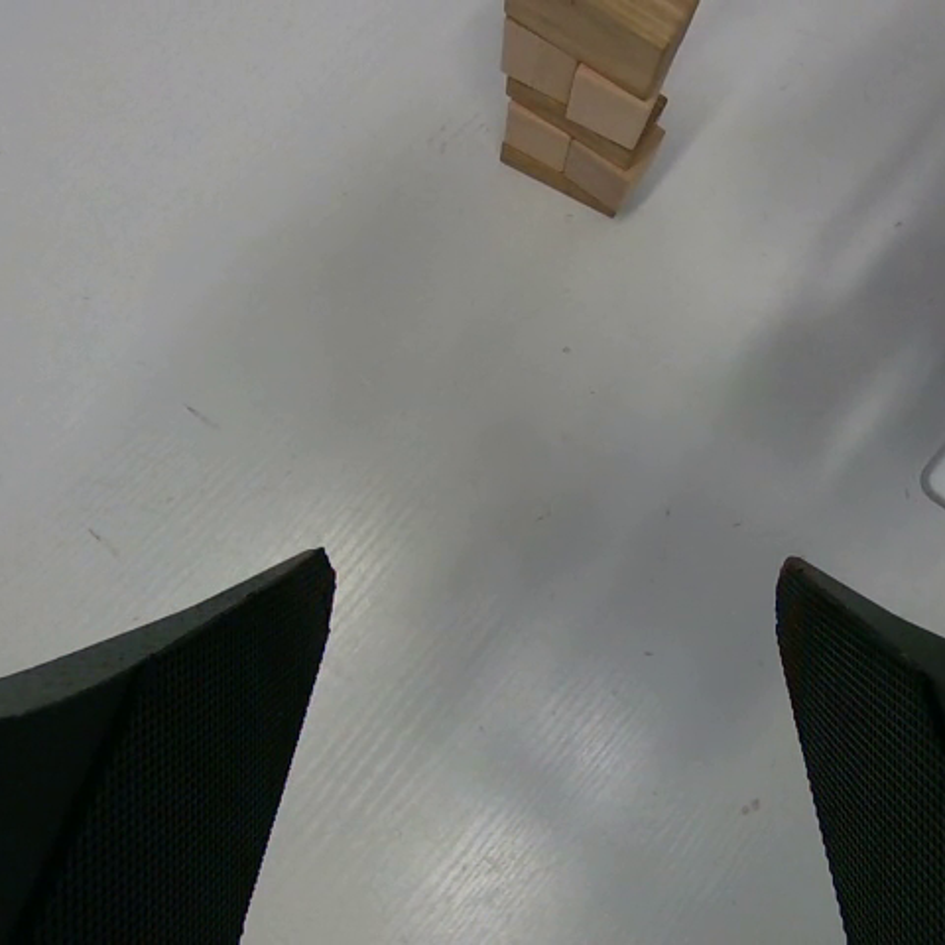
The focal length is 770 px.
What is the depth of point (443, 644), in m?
0.33
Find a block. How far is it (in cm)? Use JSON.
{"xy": [532, 60], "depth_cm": 28.2}
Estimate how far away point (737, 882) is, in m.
0.34
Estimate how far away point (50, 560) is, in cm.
31.3
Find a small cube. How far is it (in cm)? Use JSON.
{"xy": [528, 132], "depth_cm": 32.7}
